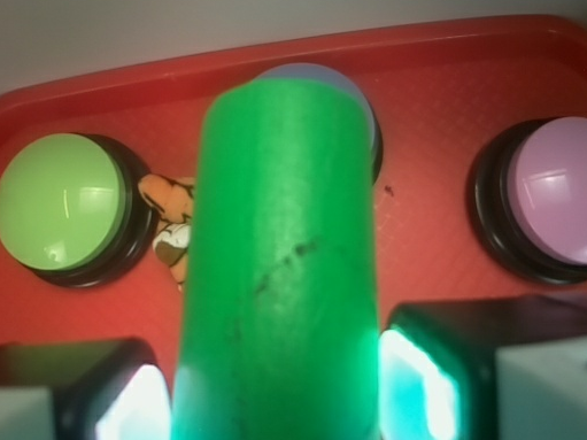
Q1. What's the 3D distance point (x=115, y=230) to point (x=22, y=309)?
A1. 9 centimeters

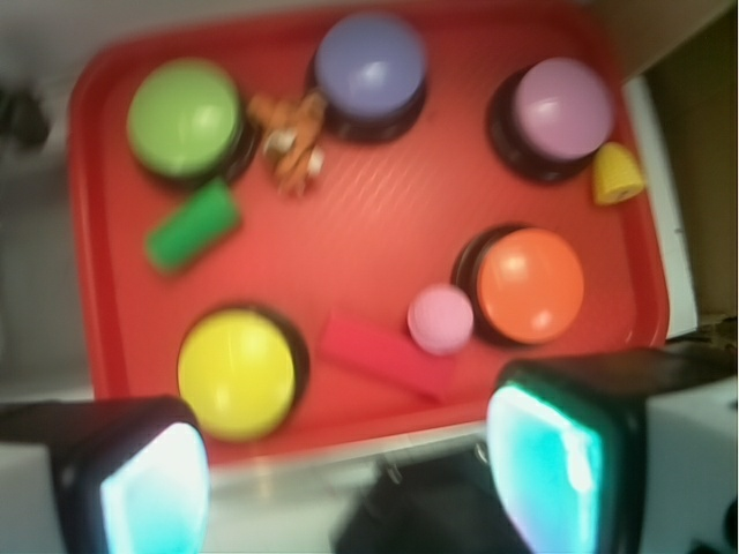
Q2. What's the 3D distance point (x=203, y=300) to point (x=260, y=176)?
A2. 10 centimeters

